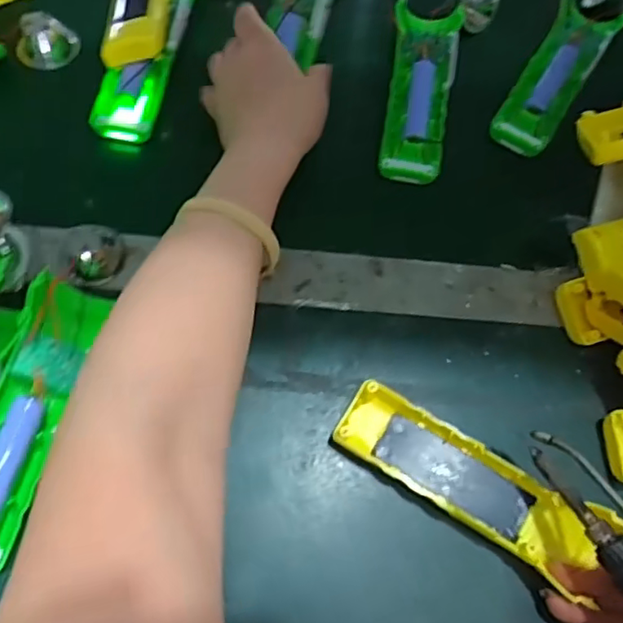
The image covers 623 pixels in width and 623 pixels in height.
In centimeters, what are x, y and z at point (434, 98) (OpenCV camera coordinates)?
(9.2, -16.0, 46.2)

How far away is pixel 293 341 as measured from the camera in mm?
385

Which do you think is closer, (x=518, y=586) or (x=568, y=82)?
(x=518, y=586)

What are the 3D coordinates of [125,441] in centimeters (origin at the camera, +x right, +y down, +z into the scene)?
(-6.9, 4.8, 22.0)

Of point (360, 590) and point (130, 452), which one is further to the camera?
point (360, 590)

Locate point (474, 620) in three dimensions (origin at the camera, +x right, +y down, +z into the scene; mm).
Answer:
(91, 172, 337)

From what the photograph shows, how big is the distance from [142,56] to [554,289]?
33.3 centimetres

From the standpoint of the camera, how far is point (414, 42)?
1.591 ft

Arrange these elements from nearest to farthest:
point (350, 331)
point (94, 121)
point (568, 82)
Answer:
point (350, 331) → point (94, 121) → point (568, 82)

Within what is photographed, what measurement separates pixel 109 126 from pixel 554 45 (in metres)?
0.354

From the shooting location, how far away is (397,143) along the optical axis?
44.6 cm

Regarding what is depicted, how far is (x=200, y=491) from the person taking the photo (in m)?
0.241

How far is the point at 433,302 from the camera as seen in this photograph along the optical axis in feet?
1.341

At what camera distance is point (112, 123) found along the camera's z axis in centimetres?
43.5

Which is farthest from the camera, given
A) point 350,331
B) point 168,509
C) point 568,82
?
point 568,82

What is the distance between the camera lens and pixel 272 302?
0.388m

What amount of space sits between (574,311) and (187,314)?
265 mm

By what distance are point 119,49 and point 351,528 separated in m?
0.363

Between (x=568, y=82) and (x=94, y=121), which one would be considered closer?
(x=94, y=121)

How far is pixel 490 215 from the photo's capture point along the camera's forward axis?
22.50 inches

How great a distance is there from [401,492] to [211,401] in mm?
145

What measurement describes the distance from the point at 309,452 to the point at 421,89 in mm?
280

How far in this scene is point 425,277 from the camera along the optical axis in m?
0.419
